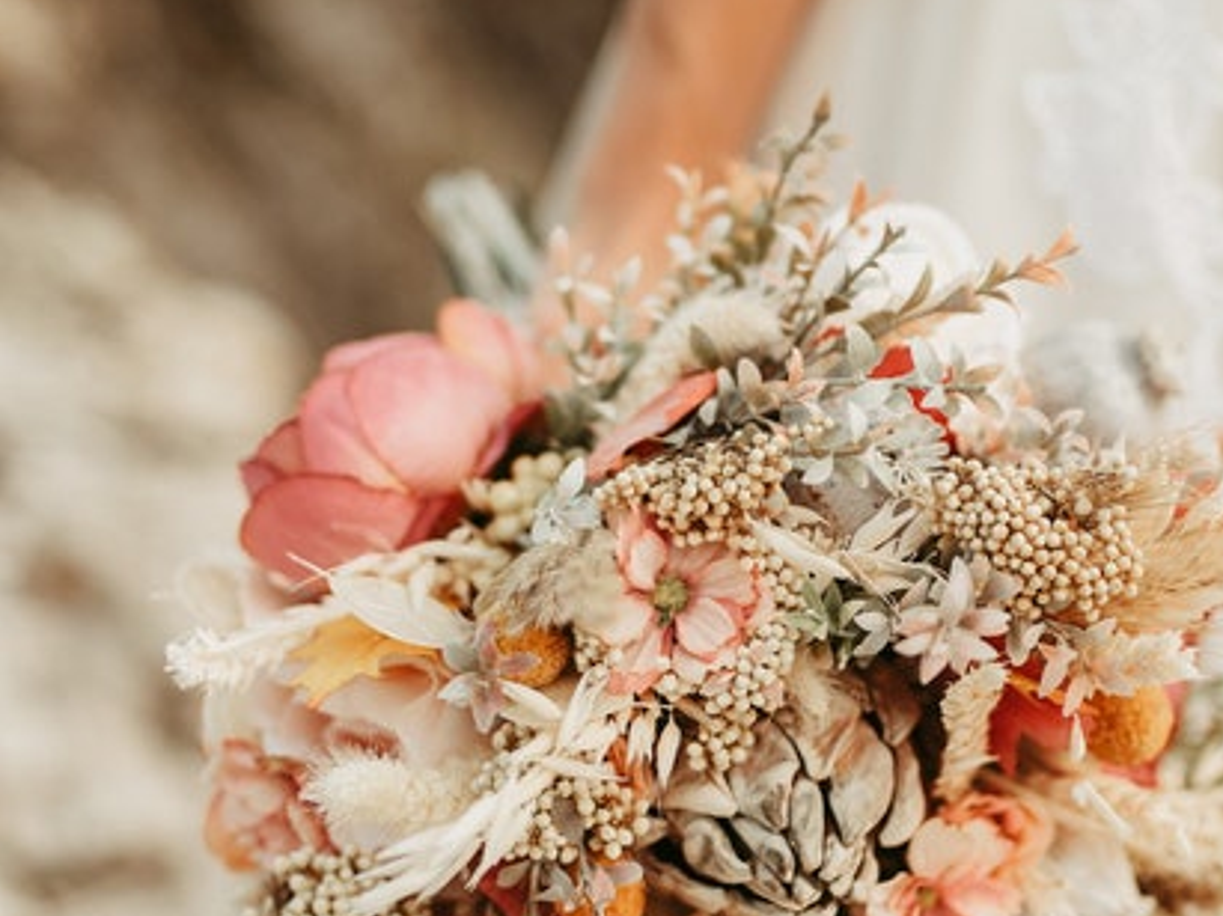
Input: The pink rose at x=388, y=441 is how far from the bridal bouquet at x=718, y=771?
a) 13.0 centimeters b) 4.4 centimeters c) 9.0 centimeters d) 6.3 centimeters
Output: a)
Input: Estimate the camera's range to the pink rose at x=388, y=441.
a) 29.7 centimeters b) 48.6 centimeters
Output: b)
Input: The pine cone at x=798, y=807 length?
a) 13.1 centimeters b) 7.4 centimeters c) 23.2 centimeters d) 41.2 centimeters
Output: b)
Input: Distance of the pine cone at x=798, y=807 from the lens?
a) 44.0 centimeters b) 10.6 centimeters c) 21.6 centimeters d) 89.5 centimeters
Output: a)
